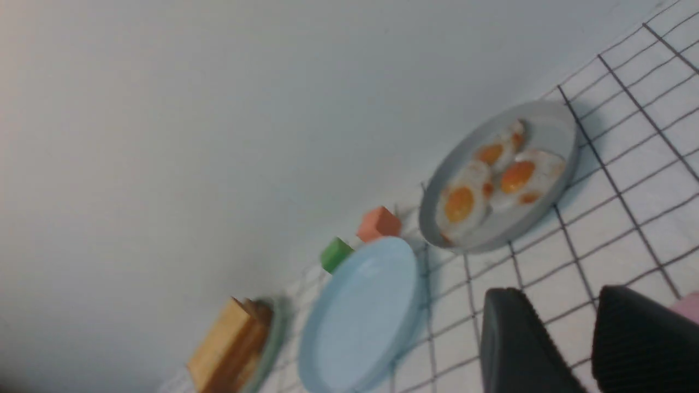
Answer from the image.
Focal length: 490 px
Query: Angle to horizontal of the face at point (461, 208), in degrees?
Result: 18
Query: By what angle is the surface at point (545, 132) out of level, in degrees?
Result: 9
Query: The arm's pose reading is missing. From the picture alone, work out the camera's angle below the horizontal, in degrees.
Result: 20
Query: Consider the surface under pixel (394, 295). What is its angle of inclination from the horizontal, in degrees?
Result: 1
